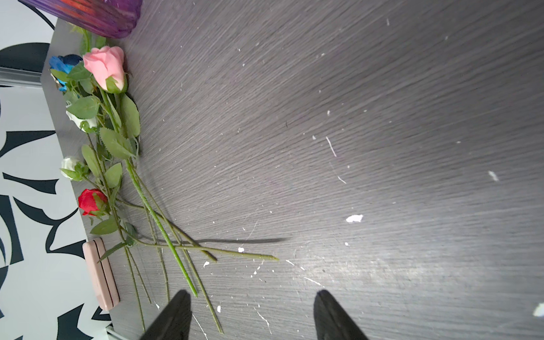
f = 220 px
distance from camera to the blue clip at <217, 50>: Blue clip not visible.
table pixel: <394, 147>
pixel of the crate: Crate not found.
